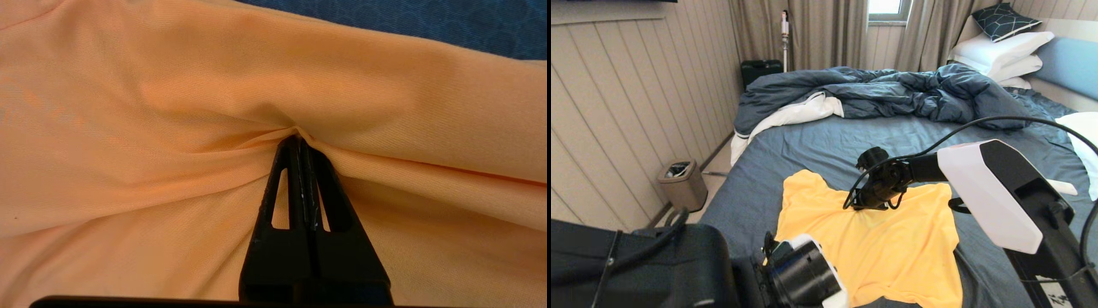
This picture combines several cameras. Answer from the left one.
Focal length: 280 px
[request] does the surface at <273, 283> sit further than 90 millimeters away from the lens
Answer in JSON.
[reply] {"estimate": false}
